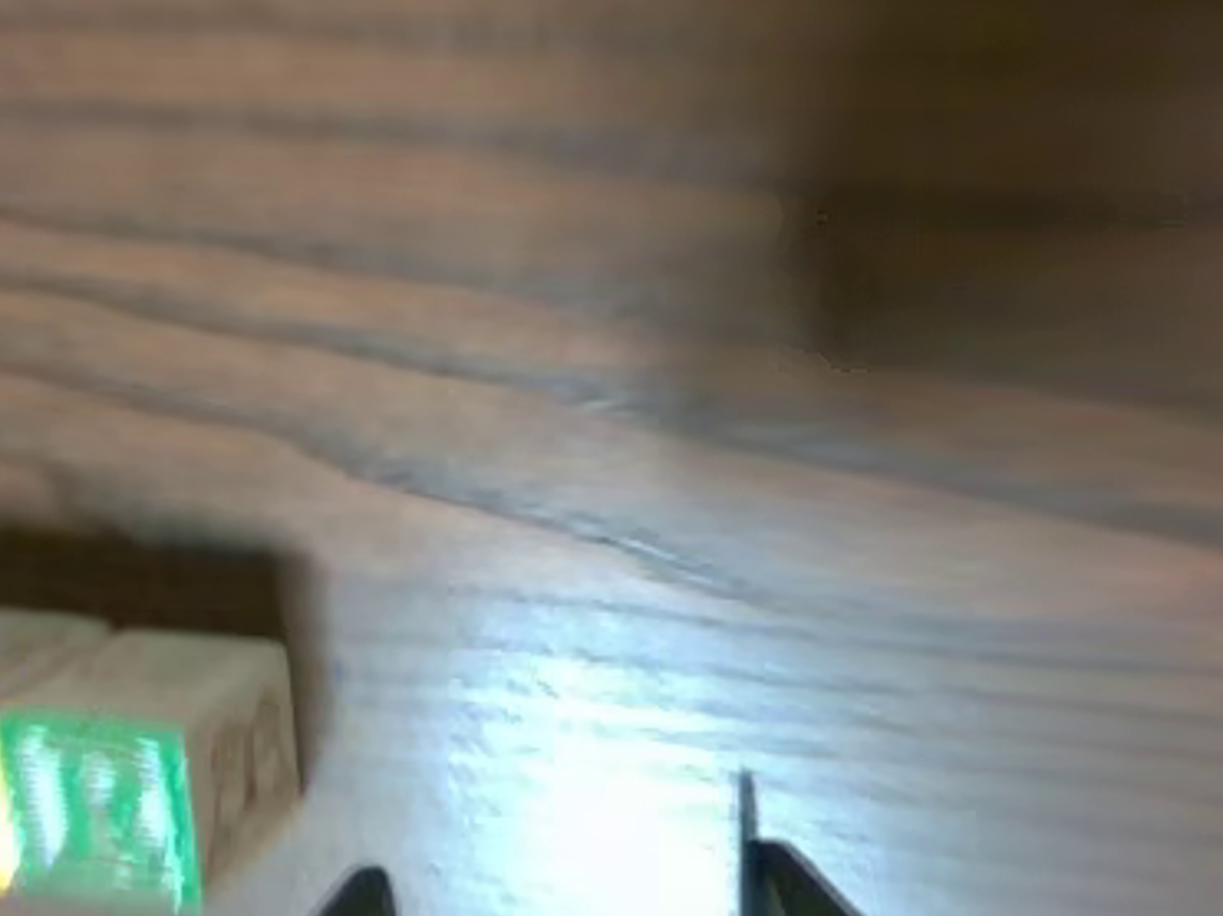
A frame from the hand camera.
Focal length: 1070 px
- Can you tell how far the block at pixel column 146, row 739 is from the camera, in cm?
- approx. 14.0cm
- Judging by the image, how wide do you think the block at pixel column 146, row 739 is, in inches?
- approx. 1.6in
